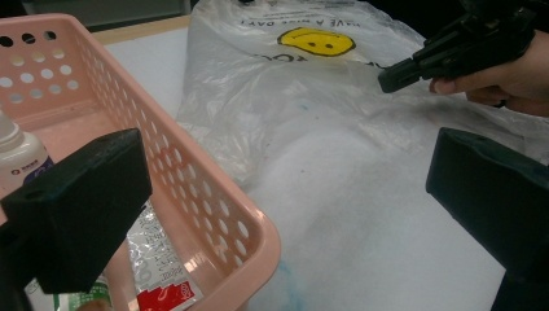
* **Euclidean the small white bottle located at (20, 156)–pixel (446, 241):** 0.298 meters.
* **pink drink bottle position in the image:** Not found.
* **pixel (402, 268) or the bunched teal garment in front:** No bunched teal garment in this image.
